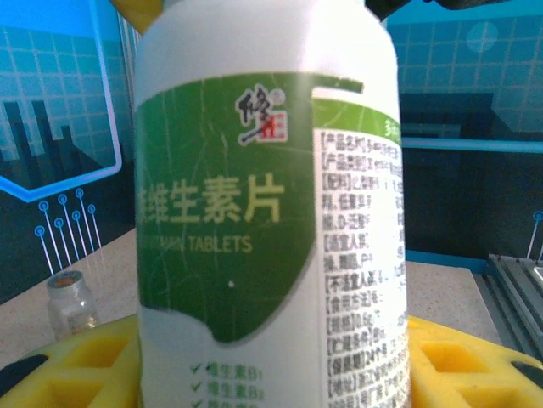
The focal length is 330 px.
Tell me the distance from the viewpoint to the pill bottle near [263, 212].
0.046 m

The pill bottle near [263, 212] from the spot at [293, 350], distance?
0.020 m

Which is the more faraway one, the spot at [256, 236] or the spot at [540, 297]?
the spot at [540, 297]

